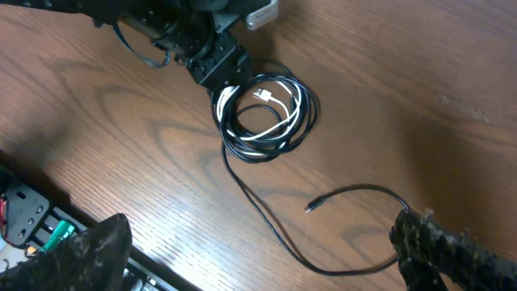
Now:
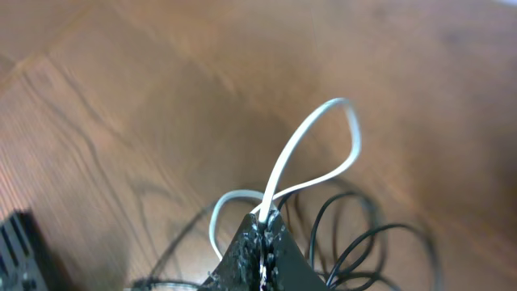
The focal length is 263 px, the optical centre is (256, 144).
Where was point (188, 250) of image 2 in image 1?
[117, 104]
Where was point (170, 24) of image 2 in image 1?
out of view
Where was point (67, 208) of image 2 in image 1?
out of view
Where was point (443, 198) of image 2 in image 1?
[301, 35]
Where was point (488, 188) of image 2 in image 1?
[327, 26]
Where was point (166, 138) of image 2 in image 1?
[75, 20]
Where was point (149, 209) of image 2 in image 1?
[73, 81]
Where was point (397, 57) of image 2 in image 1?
out of view
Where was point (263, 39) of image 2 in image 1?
out of view
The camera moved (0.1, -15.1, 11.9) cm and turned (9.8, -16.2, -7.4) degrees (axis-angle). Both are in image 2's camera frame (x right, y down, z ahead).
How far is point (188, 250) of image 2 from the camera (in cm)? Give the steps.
Same point in image 1: (117, 104)
Lens distortion: small
With the camera's turn undone = (117, 104) rotated by (-9.8, 16.2, 7.4) degrees = (206, 140)
Parallax in y = 140 - 250 = -110 px
Pixels from centre = 140 - 144 = -4 px
Depth = (focal length * move down - pixels from centre * move ahead) / parallax = (263 * (-15.1) - (-4) * 11.9) / (-110) = (-3971.3 - (-47.6)) / (-110) = -3923.7 / (-110) = 35.7 cm
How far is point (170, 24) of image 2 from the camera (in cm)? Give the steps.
Same point in image 1: out of view, so can't triangulate
Depth ≈ 54.7 cm
